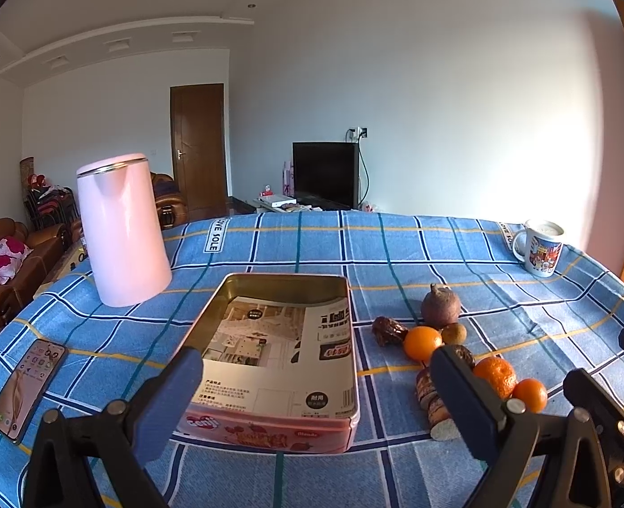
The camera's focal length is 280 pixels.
Need the farther of the blue checked tablecloth @ [413, 251] and the point at [230, 118] from the camera.
the point at [230, 118]

Could you tell me how far apart the point at [248, 111] and the blue checked tablecloth @ [413, 251] really are?
3.5 m

What's the distance to the point at [248, 111] from the camera position?
3.3 m

How far is the point at [230, 118] to the point at [211, 69]?
1.0 m

Camera distance of the point at [407, 305]?
0.3 m

What's the camera's distance to the point at [461, 188]?
1.3 m

